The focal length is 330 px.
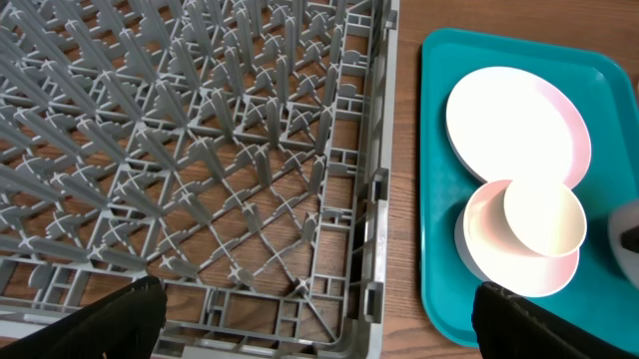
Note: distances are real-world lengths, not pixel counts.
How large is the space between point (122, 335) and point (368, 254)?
0.712 ft

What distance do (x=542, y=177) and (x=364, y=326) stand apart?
0.705 ft

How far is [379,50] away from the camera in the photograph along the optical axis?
0.362 metres

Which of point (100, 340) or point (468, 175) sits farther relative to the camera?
point (468, 175)

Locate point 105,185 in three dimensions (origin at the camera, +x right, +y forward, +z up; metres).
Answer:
(-0.232, 0.347, -0.006)

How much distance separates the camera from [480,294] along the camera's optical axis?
92 mm

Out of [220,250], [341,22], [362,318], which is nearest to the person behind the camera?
[362,318]

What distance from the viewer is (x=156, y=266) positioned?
31.9 centimetres

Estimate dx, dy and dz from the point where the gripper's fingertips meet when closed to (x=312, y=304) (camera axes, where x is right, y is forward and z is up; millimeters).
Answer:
(-7, 219, -87)

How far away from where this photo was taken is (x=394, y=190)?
38.1 centimetres

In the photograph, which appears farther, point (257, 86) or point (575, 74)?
point (575, 74)

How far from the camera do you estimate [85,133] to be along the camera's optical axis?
284mm

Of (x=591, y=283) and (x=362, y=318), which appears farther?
(x=591, y=283)

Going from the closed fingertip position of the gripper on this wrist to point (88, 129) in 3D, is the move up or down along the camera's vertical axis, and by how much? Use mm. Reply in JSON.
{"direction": "up", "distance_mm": 78}

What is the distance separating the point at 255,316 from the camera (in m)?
0.312

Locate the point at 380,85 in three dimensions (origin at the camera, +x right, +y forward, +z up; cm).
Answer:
(6.1, 32.8, 9.6)

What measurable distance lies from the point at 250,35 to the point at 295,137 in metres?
0.132

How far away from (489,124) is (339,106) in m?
0.195

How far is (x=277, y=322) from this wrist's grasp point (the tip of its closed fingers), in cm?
23.9

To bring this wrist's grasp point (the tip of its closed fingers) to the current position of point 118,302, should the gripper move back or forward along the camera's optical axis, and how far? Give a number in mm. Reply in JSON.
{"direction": "back", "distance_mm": 21}

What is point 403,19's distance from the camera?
48.0 centimetres

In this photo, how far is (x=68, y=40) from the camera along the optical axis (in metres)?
0.392

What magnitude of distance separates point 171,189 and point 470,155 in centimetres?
34.9

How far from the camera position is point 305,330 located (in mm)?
311

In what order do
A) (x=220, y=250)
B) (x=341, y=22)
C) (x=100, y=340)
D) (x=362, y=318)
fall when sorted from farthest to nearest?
(x=341, y=22), (x=220, y=250), (x=362, y=318), (x=100, y=340)

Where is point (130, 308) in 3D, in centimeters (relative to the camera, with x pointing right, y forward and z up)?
(-4.6, 7.8, -3.1)

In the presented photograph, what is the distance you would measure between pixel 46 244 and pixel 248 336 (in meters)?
0.180
